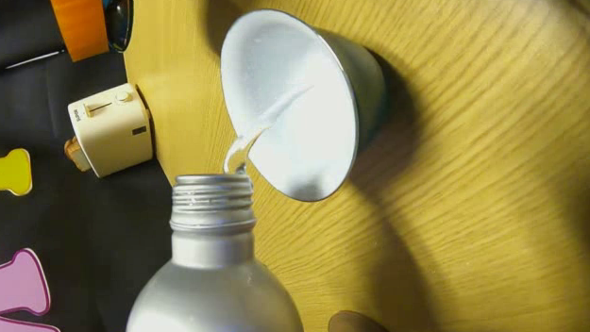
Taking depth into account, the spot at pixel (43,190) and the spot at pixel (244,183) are 0.599 m apart.
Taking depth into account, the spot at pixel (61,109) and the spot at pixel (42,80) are 0.126 m apart.
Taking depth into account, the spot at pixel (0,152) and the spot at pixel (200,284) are 0.733 m apart.
